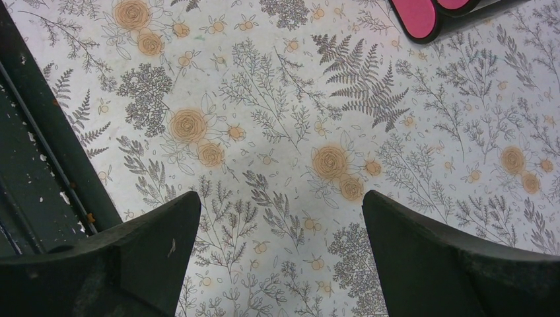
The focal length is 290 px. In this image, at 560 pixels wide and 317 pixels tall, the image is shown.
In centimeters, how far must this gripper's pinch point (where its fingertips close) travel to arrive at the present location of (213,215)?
19.0

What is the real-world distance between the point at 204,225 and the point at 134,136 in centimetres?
12.5

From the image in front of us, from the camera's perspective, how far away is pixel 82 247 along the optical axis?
0.249 feet

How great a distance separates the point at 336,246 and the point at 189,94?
247 millimetres

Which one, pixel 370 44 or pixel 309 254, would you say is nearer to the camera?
pixel 309 254

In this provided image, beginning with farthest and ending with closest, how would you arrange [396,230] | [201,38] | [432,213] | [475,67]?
[475,67] → [432,213] → [201,38] → [396,230]

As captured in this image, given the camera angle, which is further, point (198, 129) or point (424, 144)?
point (424, 144)

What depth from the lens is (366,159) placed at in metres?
0.356

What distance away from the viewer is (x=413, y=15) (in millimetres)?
357

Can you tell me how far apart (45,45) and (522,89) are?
61.6 centimetres

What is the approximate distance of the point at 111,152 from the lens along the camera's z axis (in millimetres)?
308

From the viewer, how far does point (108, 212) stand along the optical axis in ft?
0.994

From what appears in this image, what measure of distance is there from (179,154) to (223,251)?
118 mm

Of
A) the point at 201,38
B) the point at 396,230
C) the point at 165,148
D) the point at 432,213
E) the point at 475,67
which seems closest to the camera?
the point at 396,230

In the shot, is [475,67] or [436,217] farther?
[475,67]

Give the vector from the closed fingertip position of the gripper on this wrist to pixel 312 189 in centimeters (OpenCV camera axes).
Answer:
(3.6, 1.4, 19.1)

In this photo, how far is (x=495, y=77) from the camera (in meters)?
0.403

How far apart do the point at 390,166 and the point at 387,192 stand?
1.30 inches

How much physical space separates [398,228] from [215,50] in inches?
12.18

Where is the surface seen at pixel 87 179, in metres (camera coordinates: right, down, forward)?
(-0.210, 0.019, 0.304)

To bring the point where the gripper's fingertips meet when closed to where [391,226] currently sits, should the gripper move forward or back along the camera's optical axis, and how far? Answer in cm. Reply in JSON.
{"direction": "back", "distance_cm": 3.9}

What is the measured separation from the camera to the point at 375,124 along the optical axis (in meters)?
0.364

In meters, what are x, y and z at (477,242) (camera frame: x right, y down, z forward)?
(0.054, 0.023, 0.079)

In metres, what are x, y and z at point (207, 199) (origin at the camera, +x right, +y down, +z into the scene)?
(-0.084, 0.042, 0.319)

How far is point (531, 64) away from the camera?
0.417m

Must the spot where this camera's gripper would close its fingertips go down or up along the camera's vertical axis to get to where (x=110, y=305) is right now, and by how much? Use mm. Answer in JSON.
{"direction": "down", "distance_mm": 19}

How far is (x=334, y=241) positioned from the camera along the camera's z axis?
0.337 metres
